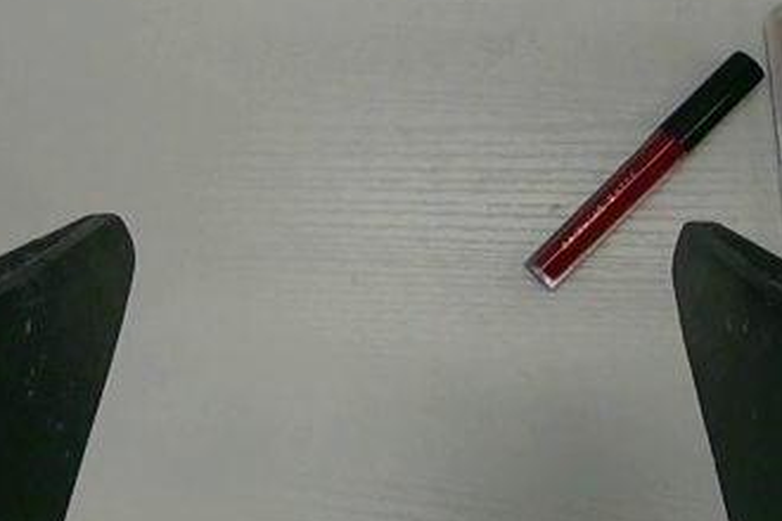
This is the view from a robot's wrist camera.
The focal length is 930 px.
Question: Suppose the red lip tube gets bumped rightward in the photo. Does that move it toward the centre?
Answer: no

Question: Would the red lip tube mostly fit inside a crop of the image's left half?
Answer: no

